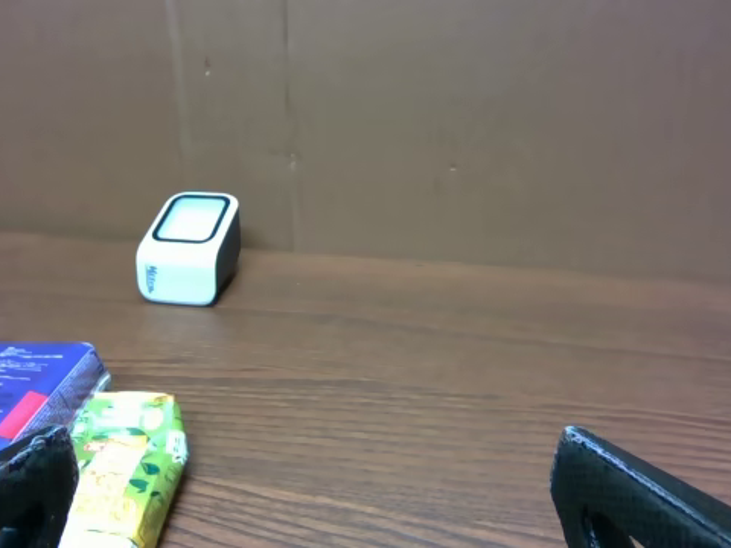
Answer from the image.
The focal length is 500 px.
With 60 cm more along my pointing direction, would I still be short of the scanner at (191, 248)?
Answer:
No
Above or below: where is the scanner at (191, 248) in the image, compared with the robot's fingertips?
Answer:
Above
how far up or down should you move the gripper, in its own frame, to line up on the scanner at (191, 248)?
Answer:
Down by 12.0 cm
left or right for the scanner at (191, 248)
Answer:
Left
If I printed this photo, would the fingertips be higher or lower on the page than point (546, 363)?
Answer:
Lower
